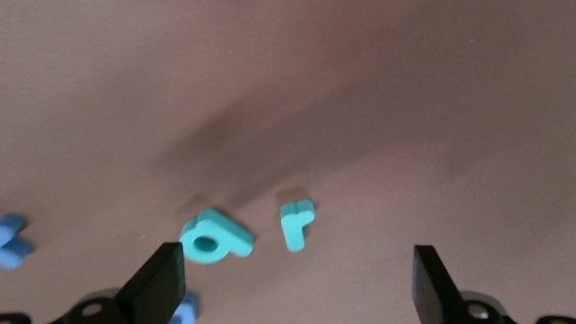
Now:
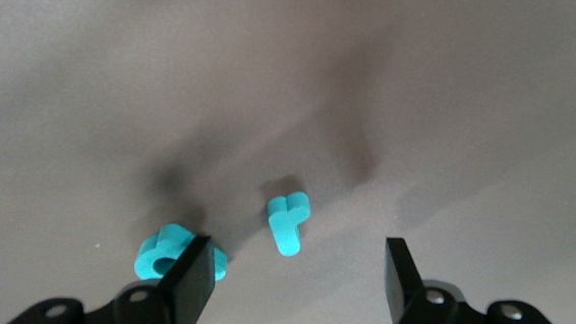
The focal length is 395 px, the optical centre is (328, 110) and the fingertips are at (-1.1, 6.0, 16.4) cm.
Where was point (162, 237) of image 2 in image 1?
[200, 219]
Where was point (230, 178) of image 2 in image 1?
[256, 168]
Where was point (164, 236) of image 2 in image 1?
[202, 218]
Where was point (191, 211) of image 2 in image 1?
[224, 198]
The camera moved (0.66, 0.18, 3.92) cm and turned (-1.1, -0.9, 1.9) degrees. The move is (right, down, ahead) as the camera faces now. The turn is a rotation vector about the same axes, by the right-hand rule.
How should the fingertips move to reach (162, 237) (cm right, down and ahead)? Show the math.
Match in image 1: (200, 219)
Lens distortion: small
Without the rotation = (200, 219) rotated by (1.1, 0.9, -1.9) degrees = (211, 214)
Shift in x = 211 − 162 = 49 px
Pixels from centre = 211 − 328 = -117 px
Depth = (focal length × move right − pixels from centre × move ahead) / shift = (395 × 0.66 − (-117) × 3.92) / 49 = (260.7 − (-458.64)) / 49 = 719.34 / 49 = 14.7 cm
Right of the camera = (x − centre x) × depth / focal length = (162 − 328) × 14.7 / 395 = -6.2 cm
Down from the camera = (y − centre y) × depth / focal length = (237 − 110) × 14.7 / 395 = 4.7 cm
Offset = (right, down, depth) − fingertips = (-6.2, 4.7, 14.7) − (-1.1, 6.0, 16.4) = (-5.1, -1.3, -1.7) cm
Between the fingers? no
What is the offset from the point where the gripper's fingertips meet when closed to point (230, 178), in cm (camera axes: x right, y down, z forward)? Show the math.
Match in image 1: (256, 168)
Lens distortion: small
Without the rotation = (256, 168) rotated by (1.1, 0.9, -1.9) degrees = (264, 162)
Shift in x = 264 − 230 = 34 px
Pixels from centre = 264 − 328 = -64 px
Depth = (focal length × move right − pixels from centre × move ahead) / shift = (395 × 0.66 − (-64) × 3.92) / 34 = (260.7 − (-250.88)) / 34 = 511.58 / 34 = 15.0 cm
Right of the camera = (x − centre x) × depth / focal length = (230 − 328) × 15.0 / 395 = -3.7 cm
Down from the camera = (y − centre y) × depth / focal length = (178 − 110) × 15.0 / 395 = 2.6 cm
Offset = (right, down, depth) − fingertips = (-3.7, 2.6, 15.0) − (-1.1, 6.0, 16.4) = (-2.6, -3.4, -1.4) cm
Between the fingers? no
